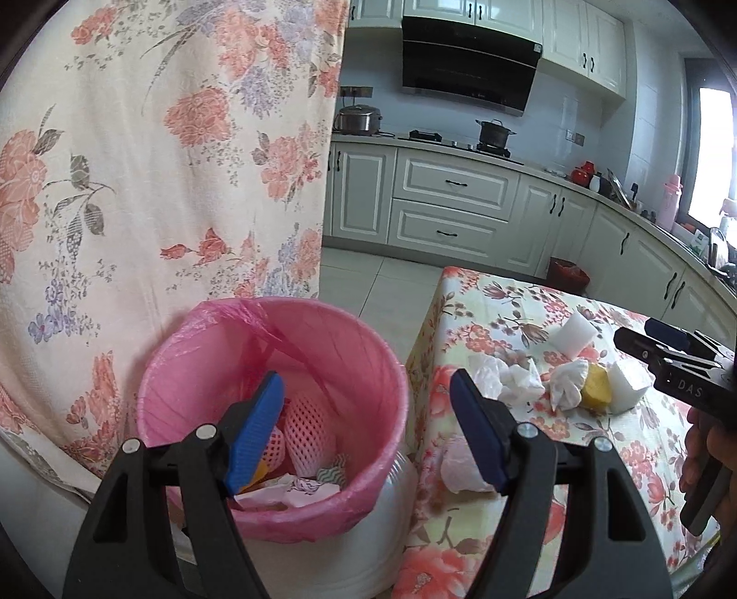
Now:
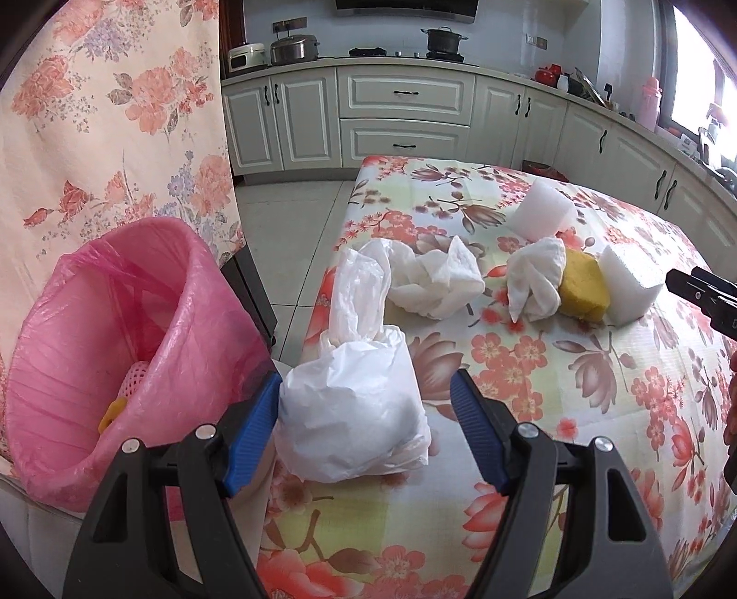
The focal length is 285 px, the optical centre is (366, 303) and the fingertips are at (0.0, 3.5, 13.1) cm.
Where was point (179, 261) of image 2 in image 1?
[333, 341]
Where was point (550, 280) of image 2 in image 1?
[577, 386]
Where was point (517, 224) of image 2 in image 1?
[557, 343]
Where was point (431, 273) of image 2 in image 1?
[517, 381]
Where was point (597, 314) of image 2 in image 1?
[602, 406]
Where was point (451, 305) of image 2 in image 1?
[523, 399]
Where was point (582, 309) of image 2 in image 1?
[593, 404]
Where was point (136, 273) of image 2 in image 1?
[281, 338]
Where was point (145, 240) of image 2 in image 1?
[301, 315]
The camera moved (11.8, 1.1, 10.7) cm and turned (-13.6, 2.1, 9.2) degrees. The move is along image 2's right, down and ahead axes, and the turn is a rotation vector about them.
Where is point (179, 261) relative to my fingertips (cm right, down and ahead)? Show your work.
In image 1: (333, 341)
Lens distortion: too large to triangulate
Depth by eye ≈ 20.8 cm
Right of the camera ≈ -16.4 cm
Down from the camera ≈ -3.7 cm
From the fingertips = (right, down, depth) - fingertips = (-16.4, -3.7, 20.8) - (0.0, 3.5, 13.1) = (-16.4, -7.2, 7.7) cm
Would closing now pinch that exact spot? no
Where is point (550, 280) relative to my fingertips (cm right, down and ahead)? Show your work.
In image 1: (577, 386)
Lens distortion: too large to triangulate
Depth by eye ≈ 18.6 cm
Right of the camera ≈ 14.1 cm
Down from the camera ≈ -1.8 cm
From the fingertips = (right, down, depth) - fingertips = (14.1, -1.8, 18.6) - (0.0, 3.5, 13.1) = (14.1, -5.3, 5.5) cm
Would closing now pinch that exact spot? no
